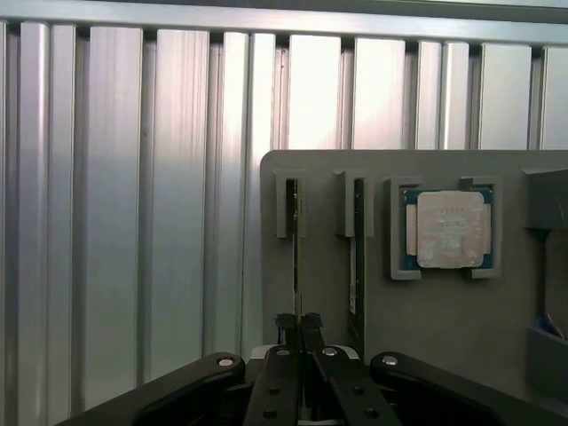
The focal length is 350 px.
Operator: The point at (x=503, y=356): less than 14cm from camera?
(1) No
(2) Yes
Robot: 1
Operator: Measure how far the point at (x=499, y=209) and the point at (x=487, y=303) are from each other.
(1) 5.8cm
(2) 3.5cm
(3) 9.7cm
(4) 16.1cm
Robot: 1
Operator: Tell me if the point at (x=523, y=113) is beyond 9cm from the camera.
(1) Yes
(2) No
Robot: 1
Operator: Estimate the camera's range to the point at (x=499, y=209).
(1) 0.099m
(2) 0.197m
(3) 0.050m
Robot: 2
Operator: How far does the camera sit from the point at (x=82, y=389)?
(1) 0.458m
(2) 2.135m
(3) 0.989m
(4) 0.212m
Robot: 4
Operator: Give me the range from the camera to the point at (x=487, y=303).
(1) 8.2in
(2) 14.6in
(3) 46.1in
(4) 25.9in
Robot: 1
